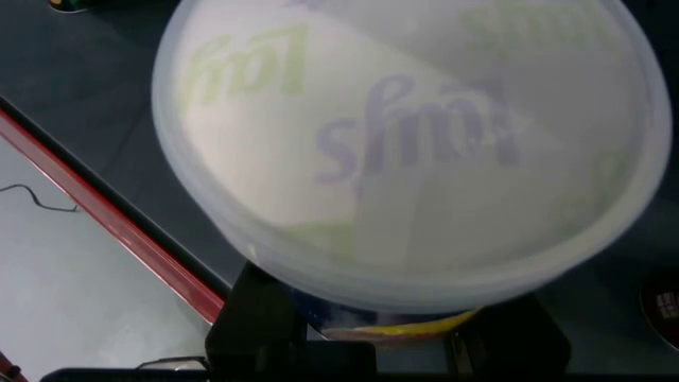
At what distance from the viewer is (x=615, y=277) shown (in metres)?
0.26

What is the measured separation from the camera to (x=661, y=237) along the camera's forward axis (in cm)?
28.0

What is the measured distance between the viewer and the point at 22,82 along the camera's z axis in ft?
1.14

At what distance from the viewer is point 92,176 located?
0.30m

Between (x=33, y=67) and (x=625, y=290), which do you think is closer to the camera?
(x=625, y=290)

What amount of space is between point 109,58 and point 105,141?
115 mm

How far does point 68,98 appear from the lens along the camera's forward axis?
339mm

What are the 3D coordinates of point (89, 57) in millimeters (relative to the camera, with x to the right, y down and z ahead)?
(-264, -141, 367)

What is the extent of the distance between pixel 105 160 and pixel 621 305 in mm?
427

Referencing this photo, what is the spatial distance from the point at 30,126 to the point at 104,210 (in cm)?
12.8

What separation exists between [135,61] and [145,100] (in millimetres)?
61

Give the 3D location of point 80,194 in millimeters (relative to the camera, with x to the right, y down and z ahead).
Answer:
(-223, 4, 298)

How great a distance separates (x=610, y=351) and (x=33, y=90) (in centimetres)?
54.2

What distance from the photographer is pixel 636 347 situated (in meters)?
0.24

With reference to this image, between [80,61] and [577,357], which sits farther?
[80,61]

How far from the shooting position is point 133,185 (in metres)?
0.29

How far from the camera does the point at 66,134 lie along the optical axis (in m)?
0.32

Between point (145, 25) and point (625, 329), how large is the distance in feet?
1.74

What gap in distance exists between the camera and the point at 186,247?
259mm

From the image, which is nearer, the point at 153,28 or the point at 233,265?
the point at 233,265

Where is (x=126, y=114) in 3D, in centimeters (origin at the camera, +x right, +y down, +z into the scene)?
(-20.1, -7.3, 32.8)
